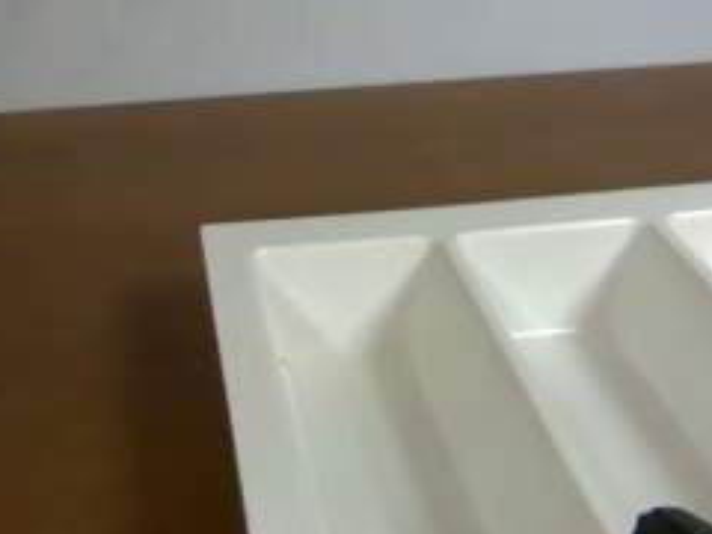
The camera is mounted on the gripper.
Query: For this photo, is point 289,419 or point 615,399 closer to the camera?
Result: Point 289,419.
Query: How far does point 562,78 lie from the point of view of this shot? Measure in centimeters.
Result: Around 63.6 centimeters.
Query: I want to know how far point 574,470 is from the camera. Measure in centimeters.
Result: Around 29.6 centimeters.
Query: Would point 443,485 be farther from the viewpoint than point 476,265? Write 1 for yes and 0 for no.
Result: 0
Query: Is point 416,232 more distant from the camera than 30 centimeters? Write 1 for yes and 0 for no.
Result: 1
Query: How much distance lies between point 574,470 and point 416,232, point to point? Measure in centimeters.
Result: Around 12.2 centimeters.
